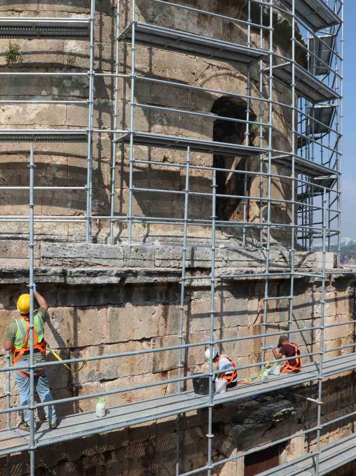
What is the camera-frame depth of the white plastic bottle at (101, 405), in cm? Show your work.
Opposite edges: (100, 396), (100, 417)
Actual size parallel to the image plane: about 23.5 cm
Apparent size = 417 - 396 = 21 px
Focal length: about 460 px
Depth = focal length * actual size / apparent size = 460 * 23.5 / 21 = 514.8 cm
